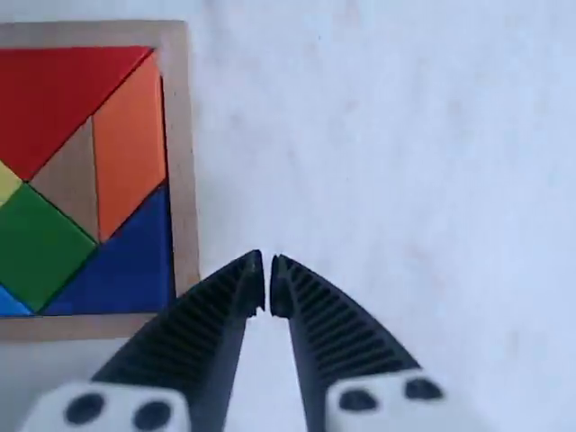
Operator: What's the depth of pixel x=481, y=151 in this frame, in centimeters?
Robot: 16.4
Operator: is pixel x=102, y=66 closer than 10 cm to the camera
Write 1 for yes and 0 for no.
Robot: 0
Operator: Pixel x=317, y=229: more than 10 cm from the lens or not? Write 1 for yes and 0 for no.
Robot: 1
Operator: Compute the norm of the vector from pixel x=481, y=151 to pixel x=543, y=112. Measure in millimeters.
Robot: 30
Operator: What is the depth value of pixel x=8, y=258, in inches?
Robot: 6.1
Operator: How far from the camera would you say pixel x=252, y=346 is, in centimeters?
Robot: 16.4
